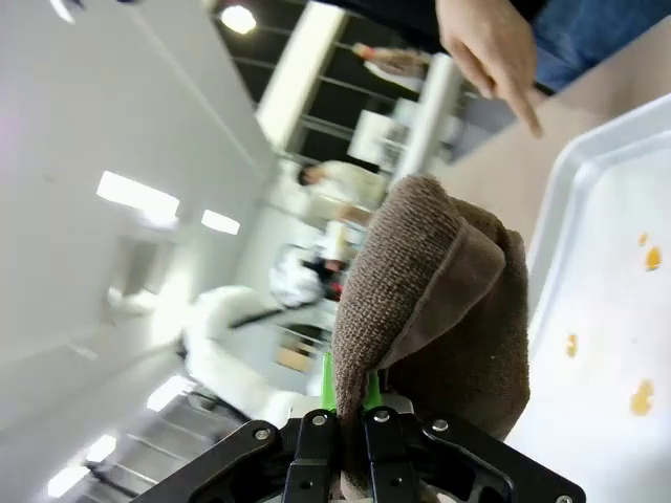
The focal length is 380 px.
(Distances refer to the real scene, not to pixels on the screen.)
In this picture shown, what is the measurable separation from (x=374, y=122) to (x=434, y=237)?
5.089 meters

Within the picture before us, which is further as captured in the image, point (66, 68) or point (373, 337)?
point (66, 68)

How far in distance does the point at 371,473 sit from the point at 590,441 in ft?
0.834

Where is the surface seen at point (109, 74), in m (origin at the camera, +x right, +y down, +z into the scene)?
(-1.331, -1.085, 1.792)

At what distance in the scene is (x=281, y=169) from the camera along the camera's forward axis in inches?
214.52

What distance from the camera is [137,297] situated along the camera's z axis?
10.163ft

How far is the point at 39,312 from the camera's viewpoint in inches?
71.29

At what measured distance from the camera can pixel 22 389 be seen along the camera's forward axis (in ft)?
5.591

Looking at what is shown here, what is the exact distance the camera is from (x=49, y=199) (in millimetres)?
1688

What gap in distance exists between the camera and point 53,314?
1963mm

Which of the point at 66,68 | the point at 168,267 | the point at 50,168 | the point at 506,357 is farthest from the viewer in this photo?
the point at 168,267

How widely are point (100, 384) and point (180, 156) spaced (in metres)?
2.089

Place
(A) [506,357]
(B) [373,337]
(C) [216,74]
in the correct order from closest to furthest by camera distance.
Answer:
(B) [373,337], (A) [506,357], (C) [216,74]

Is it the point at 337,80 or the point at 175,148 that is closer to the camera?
the point at 175,148

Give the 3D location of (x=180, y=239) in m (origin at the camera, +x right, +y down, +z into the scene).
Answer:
(-1.556, -0.201, 3.640)

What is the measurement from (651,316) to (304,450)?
26.8 cm

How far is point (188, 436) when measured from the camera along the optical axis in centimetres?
381.0

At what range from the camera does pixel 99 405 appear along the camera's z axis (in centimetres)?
274.6

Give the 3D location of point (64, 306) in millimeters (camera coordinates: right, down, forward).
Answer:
(-1788, 310, 2070)

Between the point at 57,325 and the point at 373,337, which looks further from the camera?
the point at 57,325

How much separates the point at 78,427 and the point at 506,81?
3455 mm

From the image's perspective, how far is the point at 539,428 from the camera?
0.966 ft

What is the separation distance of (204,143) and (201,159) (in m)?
0.172
